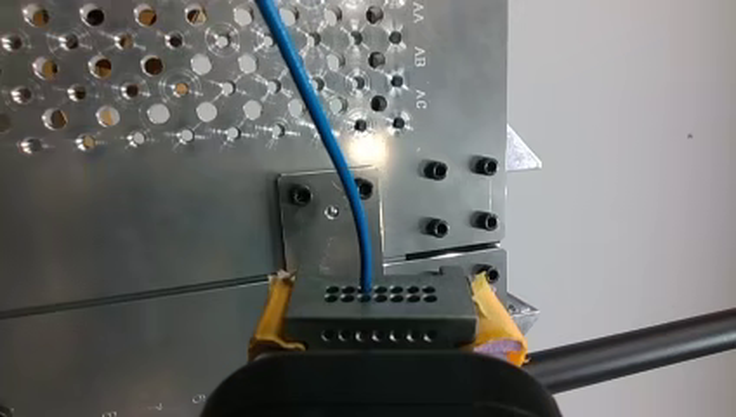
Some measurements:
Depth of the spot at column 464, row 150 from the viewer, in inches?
10.8 in
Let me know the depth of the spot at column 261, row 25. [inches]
9.1 in
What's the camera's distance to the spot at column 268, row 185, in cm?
24.6 cm
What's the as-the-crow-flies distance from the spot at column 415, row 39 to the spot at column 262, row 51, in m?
0.074 m
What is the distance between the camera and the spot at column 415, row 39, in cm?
25.5 cm
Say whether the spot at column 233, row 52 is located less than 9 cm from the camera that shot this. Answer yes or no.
No
